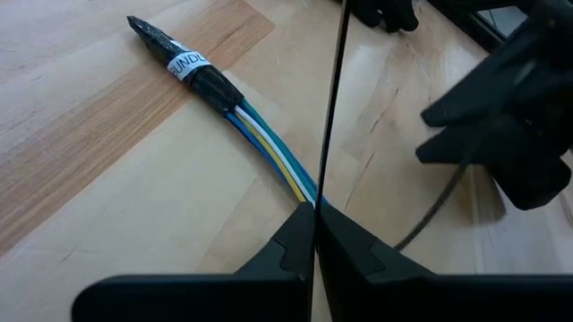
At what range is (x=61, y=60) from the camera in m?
0.134

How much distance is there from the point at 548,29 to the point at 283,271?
0.181 meters

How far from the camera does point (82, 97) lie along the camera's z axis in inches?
5.15

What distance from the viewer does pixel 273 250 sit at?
0.067m

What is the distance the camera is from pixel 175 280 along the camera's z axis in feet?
0.114

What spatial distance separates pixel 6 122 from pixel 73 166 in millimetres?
29

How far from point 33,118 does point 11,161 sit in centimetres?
2.0

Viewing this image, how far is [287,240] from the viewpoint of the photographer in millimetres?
73

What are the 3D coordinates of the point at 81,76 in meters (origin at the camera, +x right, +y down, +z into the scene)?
(-0.098, -0.041, 0.135)

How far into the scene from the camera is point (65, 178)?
0.113m

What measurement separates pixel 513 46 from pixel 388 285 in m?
0.176

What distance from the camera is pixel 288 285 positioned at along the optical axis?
0.112 ft

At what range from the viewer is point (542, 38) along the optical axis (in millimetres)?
148

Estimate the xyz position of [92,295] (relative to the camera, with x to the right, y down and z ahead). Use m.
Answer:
(-0.024, 0.016, 0.035)

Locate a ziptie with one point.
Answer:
[334, 94]

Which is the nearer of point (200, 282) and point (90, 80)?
point (200, 282)
